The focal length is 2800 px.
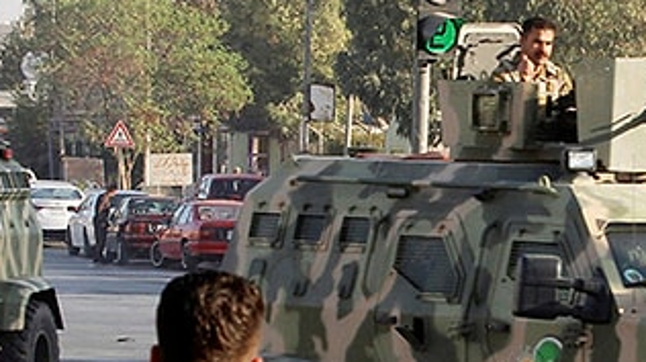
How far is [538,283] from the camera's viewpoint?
11.6 metres

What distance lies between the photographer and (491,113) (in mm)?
13464

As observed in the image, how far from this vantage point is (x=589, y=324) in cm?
1185

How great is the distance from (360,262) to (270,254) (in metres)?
0.79

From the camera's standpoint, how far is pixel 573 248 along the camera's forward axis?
12.3 metres

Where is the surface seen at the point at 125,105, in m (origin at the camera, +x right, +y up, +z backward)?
(-5.37, 2.06, -76.30)

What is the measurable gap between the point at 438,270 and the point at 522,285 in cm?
128

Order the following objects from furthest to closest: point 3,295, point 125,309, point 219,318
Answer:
1. point 125,309
2. point 3,295
3. point 219,318

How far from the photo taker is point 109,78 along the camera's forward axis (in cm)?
7754

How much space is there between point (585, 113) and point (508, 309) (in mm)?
1218

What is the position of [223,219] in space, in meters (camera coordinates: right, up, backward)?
(-1.56, -0.61, -44.08)

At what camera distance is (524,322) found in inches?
483

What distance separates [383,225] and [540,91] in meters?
1.02

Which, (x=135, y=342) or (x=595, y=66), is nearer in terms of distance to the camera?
(x=595, y=66)

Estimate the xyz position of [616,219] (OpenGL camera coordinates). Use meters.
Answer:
(1.29, -0.17, -12.34)

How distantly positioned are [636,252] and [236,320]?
7.98 m

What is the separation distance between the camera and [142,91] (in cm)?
7667

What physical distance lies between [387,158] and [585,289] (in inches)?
91.6

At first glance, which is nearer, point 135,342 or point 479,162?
point 479,162

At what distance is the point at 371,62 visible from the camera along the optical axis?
221 feet

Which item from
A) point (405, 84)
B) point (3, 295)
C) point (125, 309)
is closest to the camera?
point (3, 295)

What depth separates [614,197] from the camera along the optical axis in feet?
41.2

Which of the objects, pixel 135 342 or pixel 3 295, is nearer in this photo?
pixel 3 295
